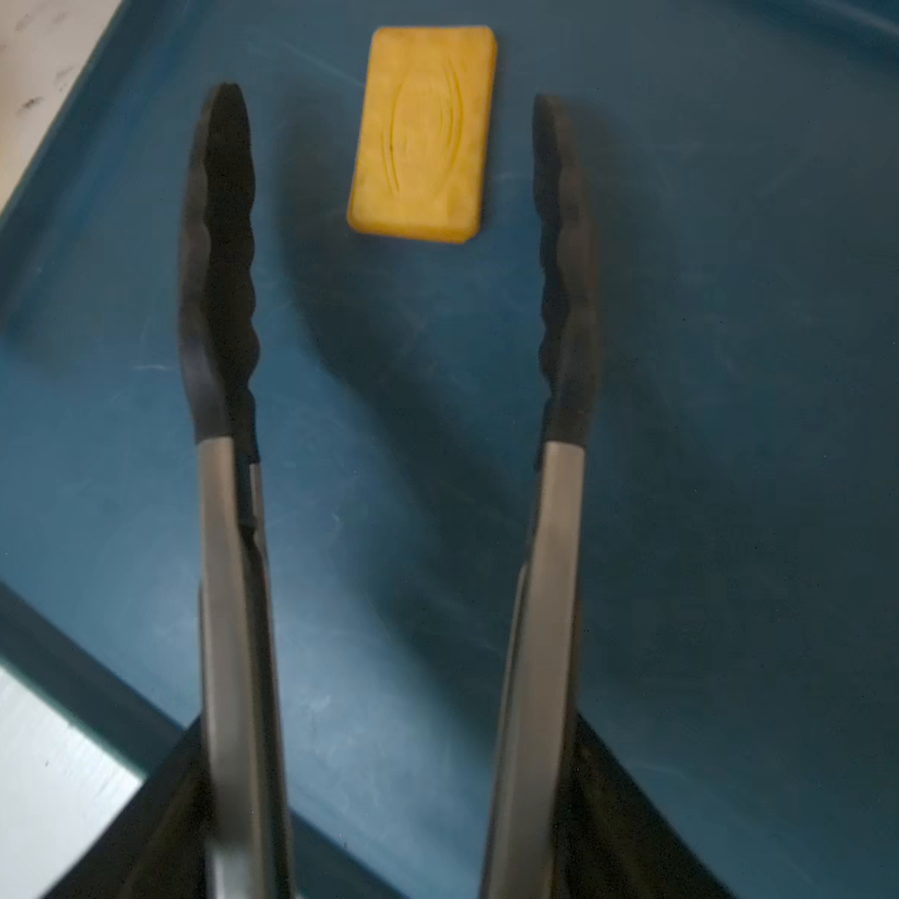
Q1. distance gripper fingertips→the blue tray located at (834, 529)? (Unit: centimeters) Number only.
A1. 12.2

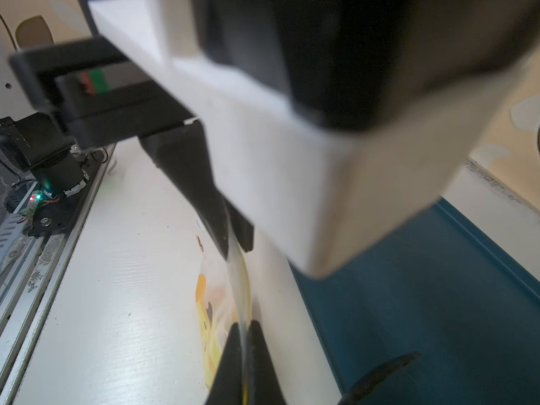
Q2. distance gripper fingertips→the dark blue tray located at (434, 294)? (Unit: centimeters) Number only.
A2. 28.9

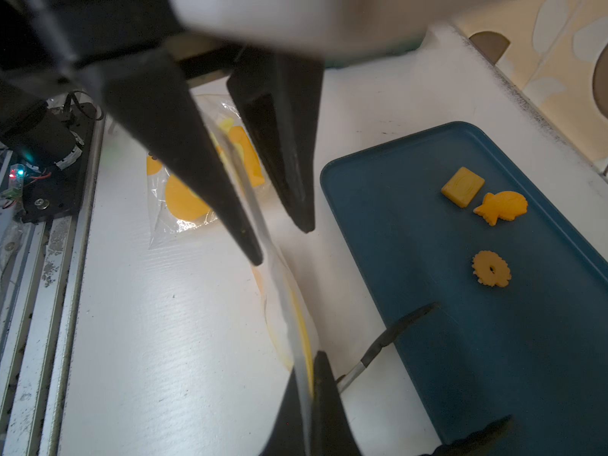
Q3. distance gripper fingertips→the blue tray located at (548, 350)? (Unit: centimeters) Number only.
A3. 30.2

